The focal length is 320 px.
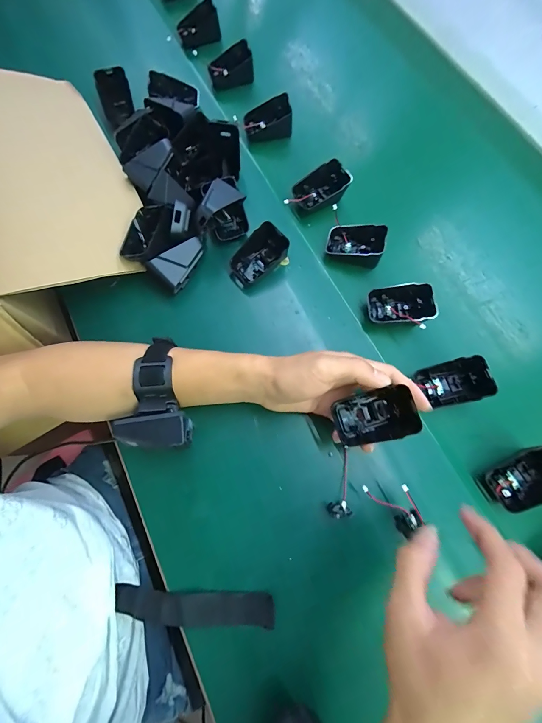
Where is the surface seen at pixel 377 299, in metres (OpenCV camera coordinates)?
(0.125, -0.077, 0.382)

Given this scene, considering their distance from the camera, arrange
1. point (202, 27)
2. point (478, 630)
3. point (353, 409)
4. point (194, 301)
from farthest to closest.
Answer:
point (202, 27) → point (194, 301) → point (353, 409) → point (478, 630)

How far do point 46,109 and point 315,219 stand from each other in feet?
1.432

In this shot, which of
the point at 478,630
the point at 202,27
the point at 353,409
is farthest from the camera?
the point at 202,27

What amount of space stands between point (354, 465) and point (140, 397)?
0.755ft

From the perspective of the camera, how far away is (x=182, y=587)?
30.8 cm

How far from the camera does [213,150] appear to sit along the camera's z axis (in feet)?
1.310

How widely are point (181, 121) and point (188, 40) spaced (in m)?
0.234

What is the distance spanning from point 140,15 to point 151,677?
1582 mm

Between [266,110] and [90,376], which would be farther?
[266,110]

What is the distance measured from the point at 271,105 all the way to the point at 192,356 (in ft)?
1.249

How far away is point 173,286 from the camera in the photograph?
13.98 inches

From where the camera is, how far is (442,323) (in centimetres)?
40.3

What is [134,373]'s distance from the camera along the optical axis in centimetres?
28.7

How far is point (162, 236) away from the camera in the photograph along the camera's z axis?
333 millimetres

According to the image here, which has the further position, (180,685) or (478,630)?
(180,685)

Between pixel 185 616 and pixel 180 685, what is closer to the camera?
pixel 185 616

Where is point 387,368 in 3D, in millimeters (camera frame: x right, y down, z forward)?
(106, 3, 301)

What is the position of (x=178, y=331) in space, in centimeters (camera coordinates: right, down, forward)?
(-11.4, -4.0, 38.4)

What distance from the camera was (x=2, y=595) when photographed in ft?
0.893

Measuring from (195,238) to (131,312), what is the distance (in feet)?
0.402

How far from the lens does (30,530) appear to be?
0.979 feet

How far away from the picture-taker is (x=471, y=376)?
347 mm
